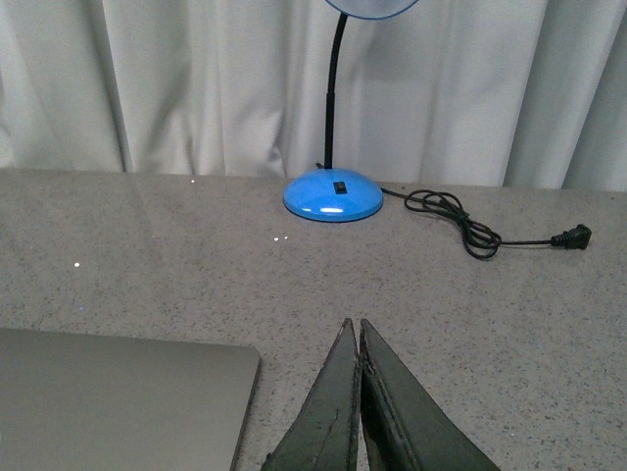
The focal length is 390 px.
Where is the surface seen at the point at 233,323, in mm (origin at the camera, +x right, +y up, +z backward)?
(-73, -75, -352)

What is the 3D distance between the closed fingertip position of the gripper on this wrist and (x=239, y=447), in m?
0.199

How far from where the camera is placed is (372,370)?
0.080 m

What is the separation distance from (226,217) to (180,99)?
0.800 feet

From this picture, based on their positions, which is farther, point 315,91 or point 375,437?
point 315,91

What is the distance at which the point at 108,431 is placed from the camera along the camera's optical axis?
256 mm

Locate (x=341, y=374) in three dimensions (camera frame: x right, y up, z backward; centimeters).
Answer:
(0.5, -2.6, -7.7)

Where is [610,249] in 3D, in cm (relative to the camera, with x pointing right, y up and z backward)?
(35.1, -1.1, -45.6)

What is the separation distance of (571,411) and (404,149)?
420mm

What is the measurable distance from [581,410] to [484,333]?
0.087 metres

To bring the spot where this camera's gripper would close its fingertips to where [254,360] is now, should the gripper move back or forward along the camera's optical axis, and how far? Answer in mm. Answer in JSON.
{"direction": "forward", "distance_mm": 204}

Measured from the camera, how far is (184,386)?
11.22 inches

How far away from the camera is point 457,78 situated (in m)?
0.554

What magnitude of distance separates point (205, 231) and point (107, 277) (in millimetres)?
127

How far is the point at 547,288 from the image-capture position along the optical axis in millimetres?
393

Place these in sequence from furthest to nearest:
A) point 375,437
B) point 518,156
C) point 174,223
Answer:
point 518,156, point 174,223, point 375,437

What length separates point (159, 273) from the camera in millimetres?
417

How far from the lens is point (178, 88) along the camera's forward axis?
2.030ft

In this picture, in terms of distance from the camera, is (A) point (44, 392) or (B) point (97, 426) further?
(A) point (44, 392)

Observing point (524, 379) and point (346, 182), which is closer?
point (524, 379)

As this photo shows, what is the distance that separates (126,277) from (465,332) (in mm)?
343

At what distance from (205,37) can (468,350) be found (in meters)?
0.546

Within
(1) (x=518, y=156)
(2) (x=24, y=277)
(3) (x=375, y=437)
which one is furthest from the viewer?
(1) (x=518, y=156)

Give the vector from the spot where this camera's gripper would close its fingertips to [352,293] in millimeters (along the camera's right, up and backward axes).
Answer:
(30, -31, -287)

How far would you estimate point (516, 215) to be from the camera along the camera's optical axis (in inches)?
20.87

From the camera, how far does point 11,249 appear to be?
1.502 feet

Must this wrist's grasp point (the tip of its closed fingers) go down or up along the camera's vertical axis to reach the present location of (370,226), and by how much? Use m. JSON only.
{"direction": "up", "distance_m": 0.041}
